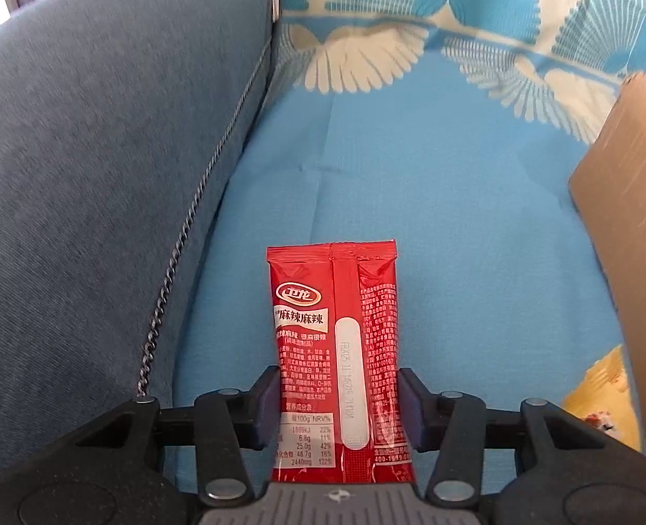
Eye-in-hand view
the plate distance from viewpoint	not in frame
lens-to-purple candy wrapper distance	purple candy wrapper not found
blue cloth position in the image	(406, 169)
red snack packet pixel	(336, 331)
